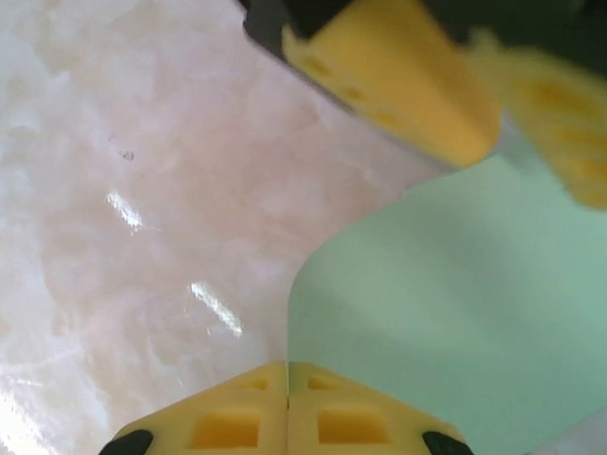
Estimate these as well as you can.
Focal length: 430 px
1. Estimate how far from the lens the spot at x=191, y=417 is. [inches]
approx. 2.7 inches
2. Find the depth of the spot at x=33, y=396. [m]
approx. 0.134 meters
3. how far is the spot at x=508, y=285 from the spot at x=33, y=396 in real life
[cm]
approx. 16.6 centimeters
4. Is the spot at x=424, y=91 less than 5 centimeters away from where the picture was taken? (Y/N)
N
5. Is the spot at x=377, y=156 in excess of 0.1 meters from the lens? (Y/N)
Y
